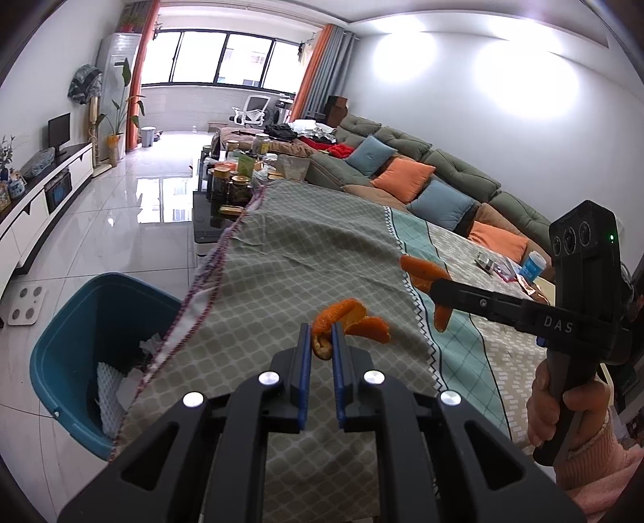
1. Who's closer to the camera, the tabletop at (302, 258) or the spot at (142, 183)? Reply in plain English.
The tabletop at (302, 258) is nearer.
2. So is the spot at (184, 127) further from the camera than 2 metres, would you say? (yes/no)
yes
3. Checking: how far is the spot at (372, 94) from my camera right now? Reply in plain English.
Depth: 2.56 metres.
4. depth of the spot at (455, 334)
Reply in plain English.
Estimated at 0.24 metres.
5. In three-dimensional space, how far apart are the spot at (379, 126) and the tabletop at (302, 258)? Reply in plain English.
Straight line: 2.61 metres.
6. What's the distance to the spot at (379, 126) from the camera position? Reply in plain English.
The camera is 2.30 metres from the spot at (379, 126).
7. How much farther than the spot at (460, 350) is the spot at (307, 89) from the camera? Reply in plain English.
It's 2.65 metres deeper.
